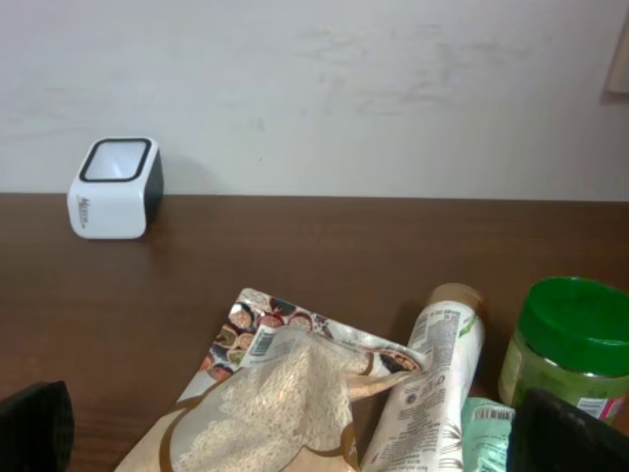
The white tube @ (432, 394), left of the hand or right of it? right
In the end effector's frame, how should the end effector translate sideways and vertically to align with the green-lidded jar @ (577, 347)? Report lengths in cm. 15.8 cm right / 7.7 cm down
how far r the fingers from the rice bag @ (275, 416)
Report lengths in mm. 185 mm
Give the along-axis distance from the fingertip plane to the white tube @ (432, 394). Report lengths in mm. 131 mm
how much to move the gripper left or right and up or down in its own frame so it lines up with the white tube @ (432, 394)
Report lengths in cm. 8.7 cm right / 11.6 cm down
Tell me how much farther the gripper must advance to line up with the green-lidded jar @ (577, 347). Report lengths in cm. 12.5 cm
